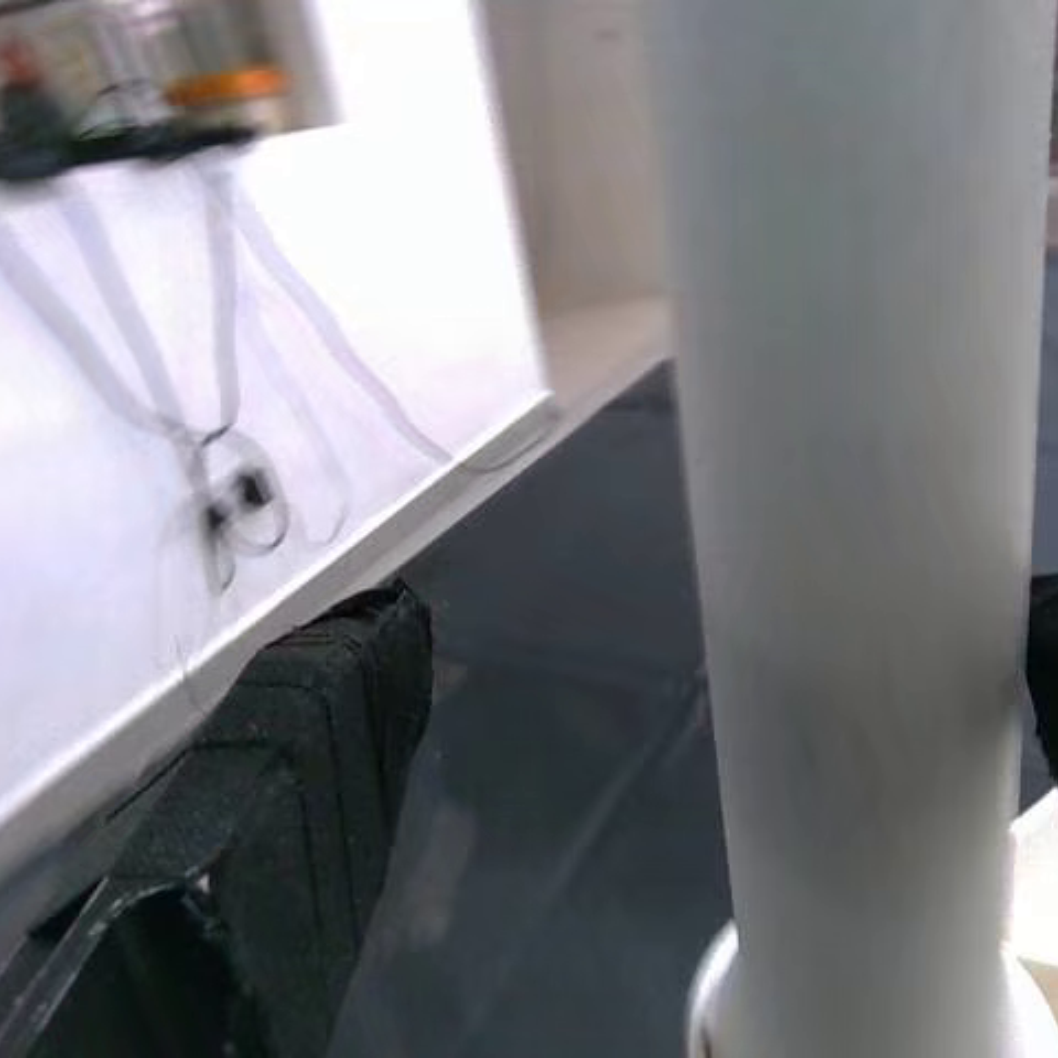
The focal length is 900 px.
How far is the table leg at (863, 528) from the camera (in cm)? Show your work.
Actual span ≈ 3.2 cm
Edge pixels: (694, 530), (1031, 527)
Span in the image = √((1031 − 694)² + (530 − 527)²) = 337 px
Depth = focal length × actual span ÷ span in the image = 900 × 3.2 ÷ 337 = 8.5 cm
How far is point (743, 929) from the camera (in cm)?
10.7
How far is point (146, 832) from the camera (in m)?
0.061
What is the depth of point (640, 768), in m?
0.265
